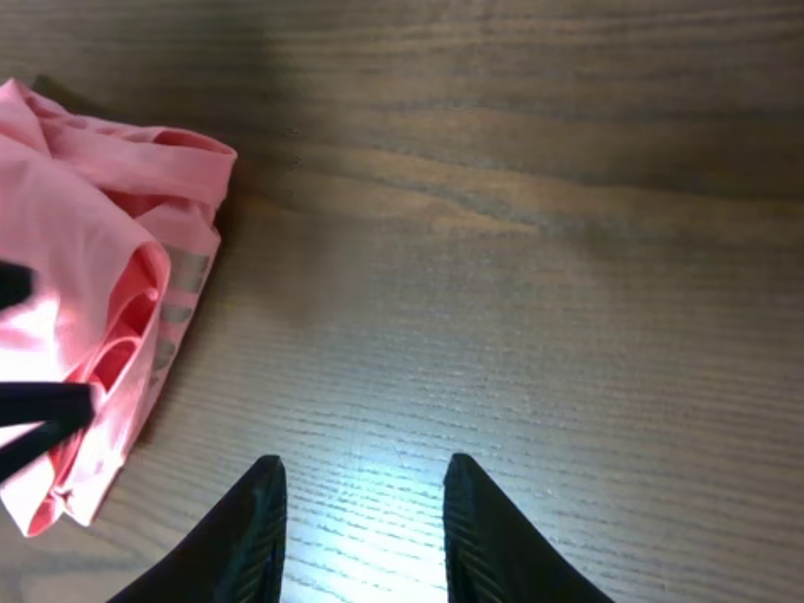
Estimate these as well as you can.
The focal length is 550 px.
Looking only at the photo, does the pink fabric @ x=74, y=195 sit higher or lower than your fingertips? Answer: higher
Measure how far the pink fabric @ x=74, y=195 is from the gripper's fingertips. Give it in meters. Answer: 0.186m
